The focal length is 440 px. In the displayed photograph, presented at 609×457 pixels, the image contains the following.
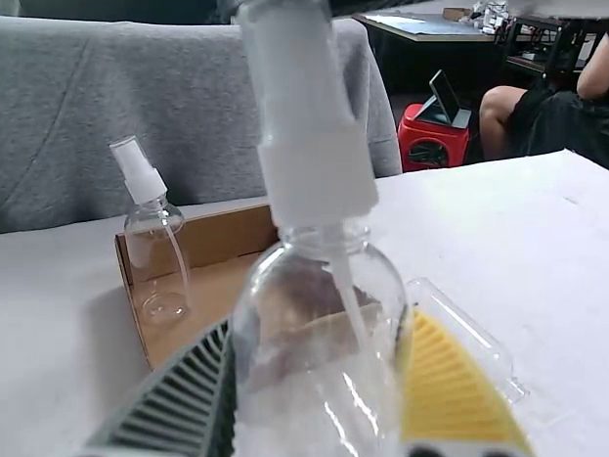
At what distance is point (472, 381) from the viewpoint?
0.120 meters

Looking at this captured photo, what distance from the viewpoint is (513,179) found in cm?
58.3

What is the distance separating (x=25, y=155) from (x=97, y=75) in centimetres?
10.9

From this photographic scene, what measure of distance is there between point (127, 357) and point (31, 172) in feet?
0.779

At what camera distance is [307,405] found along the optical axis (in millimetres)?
133

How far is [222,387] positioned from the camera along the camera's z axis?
12.3 cm

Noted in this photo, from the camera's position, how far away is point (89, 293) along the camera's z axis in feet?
1.289

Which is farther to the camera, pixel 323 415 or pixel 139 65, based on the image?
pixel 139 65

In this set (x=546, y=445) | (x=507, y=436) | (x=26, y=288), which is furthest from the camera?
(x=26, y=288)

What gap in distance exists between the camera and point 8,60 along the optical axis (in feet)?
1.272

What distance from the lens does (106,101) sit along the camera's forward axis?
43.0 centimetres

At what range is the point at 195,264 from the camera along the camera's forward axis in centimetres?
42.2

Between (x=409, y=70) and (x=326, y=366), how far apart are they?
2230mm

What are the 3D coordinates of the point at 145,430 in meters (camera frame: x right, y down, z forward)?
(-0.038, 0.047, 0.105)

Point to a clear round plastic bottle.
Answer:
(316, 374)

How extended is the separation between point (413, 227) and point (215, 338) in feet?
1.242

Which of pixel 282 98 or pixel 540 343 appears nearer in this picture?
pixel 282 98

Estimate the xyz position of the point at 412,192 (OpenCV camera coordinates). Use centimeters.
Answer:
(13.4, -4.5, 55.1)
